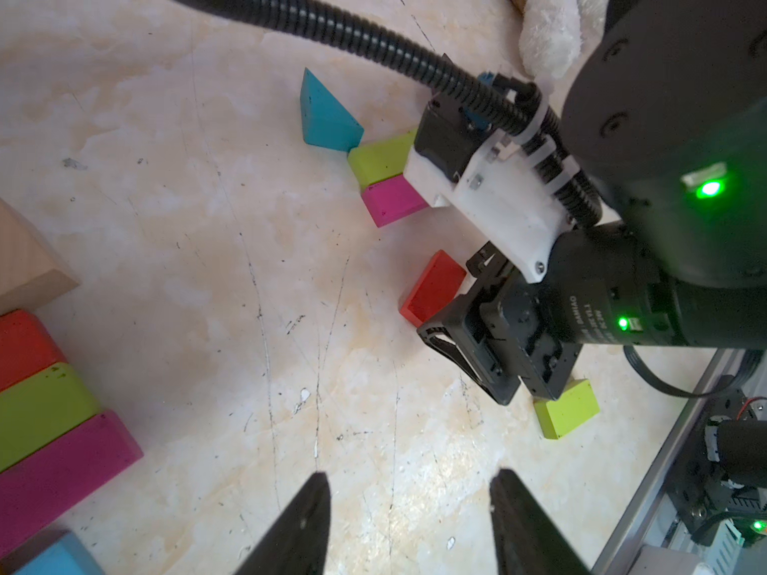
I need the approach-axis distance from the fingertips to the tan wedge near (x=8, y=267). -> 81 millimetres more.
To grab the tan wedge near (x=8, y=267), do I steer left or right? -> Easy: left.
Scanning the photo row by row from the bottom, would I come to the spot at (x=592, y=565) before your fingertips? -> Yes.
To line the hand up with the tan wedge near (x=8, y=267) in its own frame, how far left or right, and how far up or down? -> Go 183 millimetres left and 30 millimetres up.
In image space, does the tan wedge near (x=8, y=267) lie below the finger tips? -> No.
